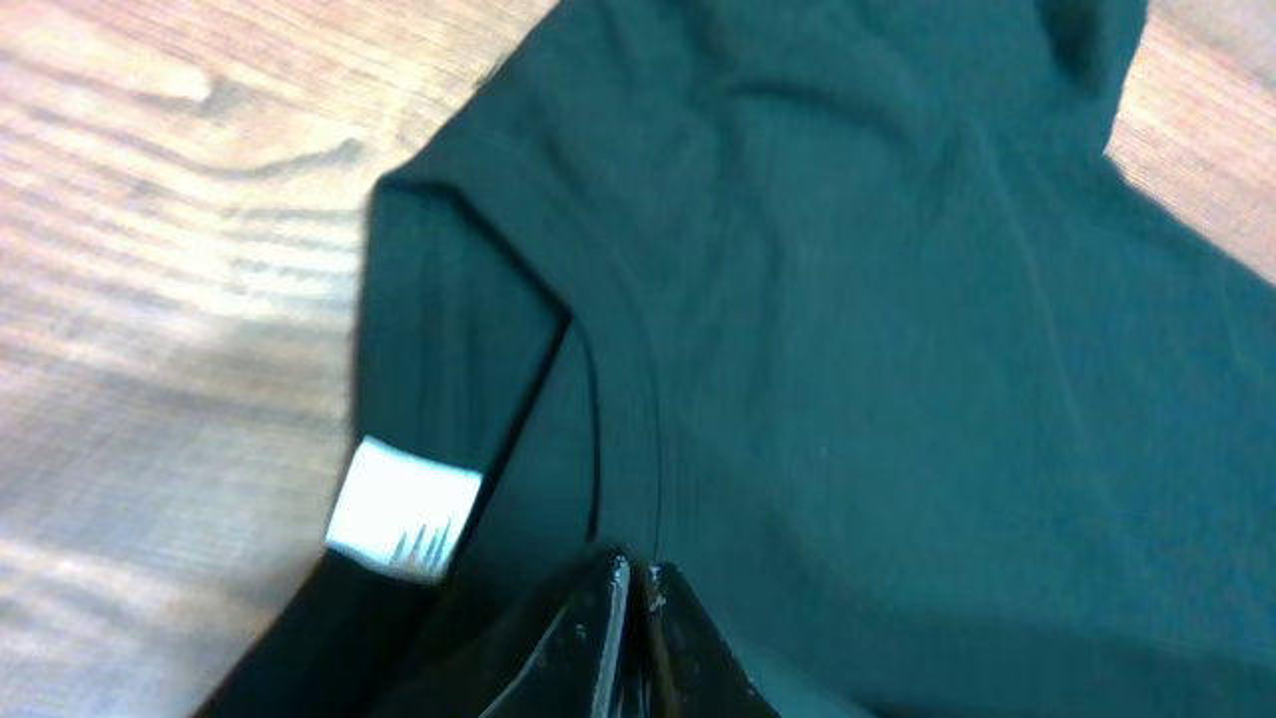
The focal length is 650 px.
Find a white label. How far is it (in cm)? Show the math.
Position in the image: (405, 501)
Endpoints: (340, 493), (459, 532)
Size in pixels = √((459 - 340)² + (532 - 493)²) = 125 px
True size ≈ 3.2 cm
Distance from the camera = focal length × true size / size in pixels = 650 × 3.2 / 125 = 16.6 cm
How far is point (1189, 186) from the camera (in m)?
0.330
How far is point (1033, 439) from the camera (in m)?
0.259
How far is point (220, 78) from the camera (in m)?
0.176
